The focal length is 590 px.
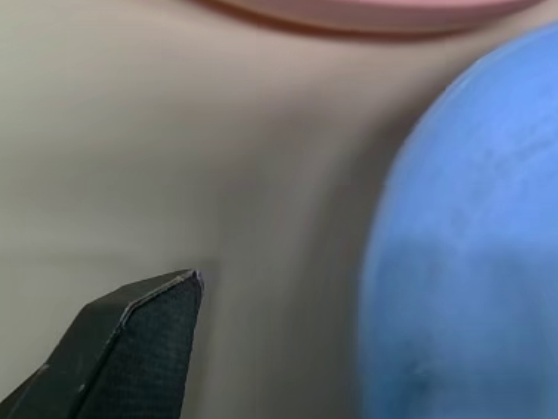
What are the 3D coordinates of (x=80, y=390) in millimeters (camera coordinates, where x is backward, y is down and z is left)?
(-64, 20, 21)

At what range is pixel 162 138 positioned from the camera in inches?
5.44

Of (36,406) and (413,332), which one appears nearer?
(36,406)

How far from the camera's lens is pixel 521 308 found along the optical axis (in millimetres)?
116

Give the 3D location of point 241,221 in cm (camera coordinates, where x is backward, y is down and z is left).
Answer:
(-12.8, 0.3, 0.7)

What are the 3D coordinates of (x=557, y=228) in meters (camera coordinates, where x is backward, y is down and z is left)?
(-0.129, 0.004, -0.065)

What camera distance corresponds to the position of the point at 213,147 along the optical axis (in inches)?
5.45

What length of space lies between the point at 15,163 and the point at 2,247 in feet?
0.066

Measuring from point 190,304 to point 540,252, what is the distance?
79mm

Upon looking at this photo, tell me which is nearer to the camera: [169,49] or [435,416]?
[435,416]

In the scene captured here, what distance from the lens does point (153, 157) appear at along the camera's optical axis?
0.443 ft

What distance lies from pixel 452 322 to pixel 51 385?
76 mm

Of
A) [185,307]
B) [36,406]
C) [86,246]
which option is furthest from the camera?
[86,246]

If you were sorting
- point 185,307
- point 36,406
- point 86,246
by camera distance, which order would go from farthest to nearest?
1. point 86,246
2. point 185,307
3. point 36,406

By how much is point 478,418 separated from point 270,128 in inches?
3.18

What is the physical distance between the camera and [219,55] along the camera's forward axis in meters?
0.153

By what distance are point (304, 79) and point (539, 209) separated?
6.7 centimetres

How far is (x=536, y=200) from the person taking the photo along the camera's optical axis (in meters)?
0.132

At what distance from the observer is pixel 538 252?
0.409 ft

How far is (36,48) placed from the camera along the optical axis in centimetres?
14.6

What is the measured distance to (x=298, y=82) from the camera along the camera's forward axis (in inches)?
5.99

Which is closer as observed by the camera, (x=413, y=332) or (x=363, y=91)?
(x=413, y=332)

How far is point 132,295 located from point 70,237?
4.5 centimetres
